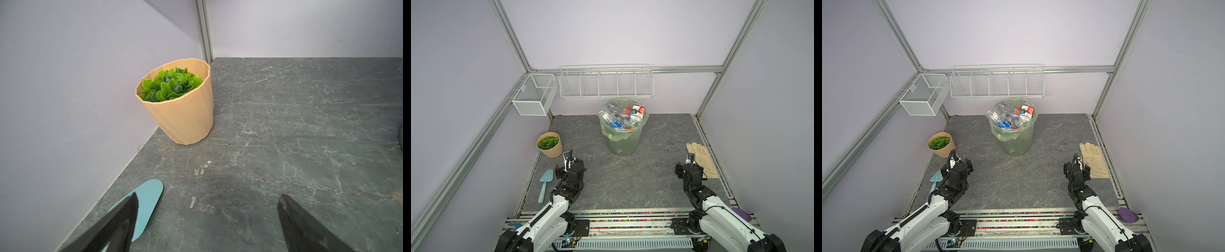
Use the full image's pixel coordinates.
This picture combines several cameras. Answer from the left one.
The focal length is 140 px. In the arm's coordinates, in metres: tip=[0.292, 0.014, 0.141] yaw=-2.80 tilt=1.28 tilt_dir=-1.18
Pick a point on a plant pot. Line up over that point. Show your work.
Plant pot: at (185, 118)
Spot straight below the gripper: (220, 243)
Gap right in the picture: about -0.036 m
Gap up in the picture: about 0.142 m
Picture right, in the arm's axes = (cos(yaw), sin(yaw)) = (cos(-2.80), sin(-2.80)) = (-0.942, -0.335)
Picture up, in the arm's axes = (-sin(yaw), cos(yaw)) = (0.335, -0.942)
Move = gap right * picture right + gap up * picture up = -0.036 * (-0.942, -0.335) + 0.142 * (0.335, -0.942) = (0.081, -0.122) m
Target = tip + move = (0.292, 0.014) + (0.081, -0.122) = (0.373, -0.108) m
Distance to move = sqrt(0.081^2 + (-0.122)^2) = 0.146 m
Already lined up (within 0.02 m)? 0.146 >= 0.02, so no
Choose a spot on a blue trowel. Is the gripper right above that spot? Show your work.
Blue trowel: at (148, 196)
Spot straight below the gripper: (220, 243)
Gap right in the picture: about -0.114 m
Gap up in the picture: about 0.062 m
Picture right, in the arm's axes = (cos(yaw), sin(yaw)) = (cos(-2.80), sin(-2.80)) = (-0.942, -0.335)
Picture up, in the arm's axes = (-sin(yaw), cos(yaw)) = (0.335, -0.942)
Move = gap right * picture right + gap up * picture up = -0.114 * (-0.942, -0.335) + 0.062 * (0.335, -0.942) = (0.128, -0.020) m
Target = tip + move = (0.292, 0.014) + (0.128, -0.020) = (0.420, -0.006) m
Distance to move = sqrt(0.128^2 + (-0.020)^2) = 0.130 m
Lined up (within 0.02 m)? 0.130 >= 0.02, so no
